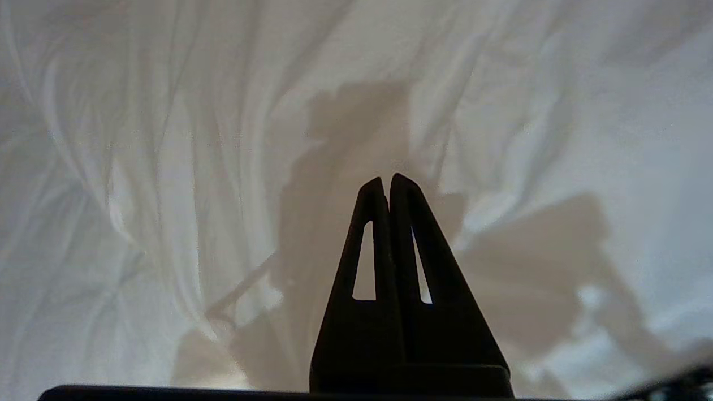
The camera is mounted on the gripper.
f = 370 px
What depth does the camera see the point at (647, 172) at (inches)? about 10.1 in
Looking at this photo, what's the depth of the point at (619, 266) (inches)? about 10.6 in
Tell me the distance from the viewpoint to the point at (499, 232). I need it in inches. about 10.9 in
What is the distance between the camera and the point at (677, 325) (inches)? about 10.8 in
Can you tell how far the point at (152, 328) is from the camera (inches)? about 15.9 in
Which of the point at (90, 322) and the point at (548, 195) is at the front, depth-wise? the point at (548, 195)
Could you tell me how far apart the point at (90, 322) and the point at (647, 172) really are (inches)? about 22.5 in
